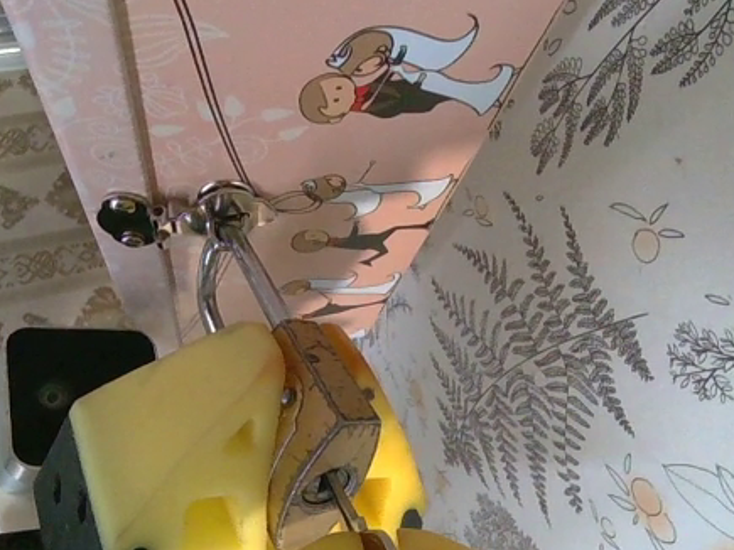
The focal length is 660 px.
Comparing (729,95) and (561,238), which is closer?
(729,95)

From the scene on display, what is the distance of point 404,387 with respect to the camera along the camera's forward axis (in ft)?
1.082

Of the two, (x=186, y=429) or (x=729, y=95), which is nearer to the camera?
(x=186, y=429)

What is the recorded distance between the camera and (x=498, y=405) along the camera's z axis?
9.24 inches

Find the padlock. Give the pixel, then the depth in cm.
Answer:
[318,422], 9.7 cm

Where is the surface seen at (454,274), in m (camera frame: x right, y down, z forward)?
(0.033, 0.000, 0.245)

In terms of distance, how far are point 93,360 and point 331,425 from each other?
115 millimetres

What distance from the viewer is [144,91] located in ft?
0.376

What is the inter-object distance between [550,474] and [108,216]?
154 millimetres

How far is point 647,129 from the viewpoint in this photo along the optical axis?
141 mm

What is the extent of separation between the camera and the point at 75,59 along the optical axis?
0.105m

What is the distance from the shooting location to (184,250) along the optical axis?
6.38 inches

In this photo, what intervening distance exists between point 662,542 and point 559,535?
0.054 m

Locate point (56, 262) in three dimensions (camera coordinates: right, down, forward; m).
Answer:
(-0.325, -0.013, 0.690)

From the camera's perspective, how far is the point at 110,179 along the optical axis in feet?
0.434

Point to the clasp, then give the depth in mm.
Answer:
(205, 211), 143 mm

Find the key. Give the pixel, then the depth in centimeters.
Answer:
(351, 515), 10.6 centimeters

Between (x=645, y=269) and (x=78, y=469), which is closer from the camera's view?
(x=78, y=469)

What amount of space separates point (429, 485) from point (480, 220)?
0.539 ft

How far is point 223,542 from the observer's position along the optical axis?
100 mm
